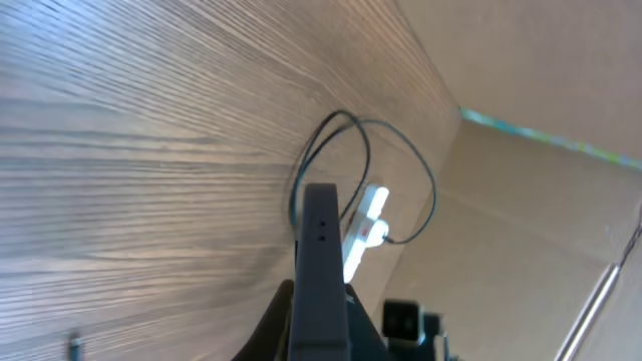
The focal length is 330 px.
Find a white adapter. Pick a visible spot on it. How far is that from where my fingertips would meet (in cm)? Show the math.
Where the fingertips would meet: at (318, 296), depth: about 9.5 cm
White adapter: at (366, 234), depth: about 58.6 cm
Forward = object depth - fingertip depth = 58.6 - 9.5 = 49.1 cm
Right of the fingertips: about 8.1 cm
Down from the fingertips: about 6.2 cm
Distance = sqrt(forward^2 + right^2 + down^2) = sqrt(49.1^2 + 8.1^2 + 6.2^2) = 50.1 cm
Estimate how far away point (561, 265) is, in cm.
75.6
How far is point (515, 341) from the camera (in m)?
0.790
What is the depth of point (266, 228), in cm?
43.2
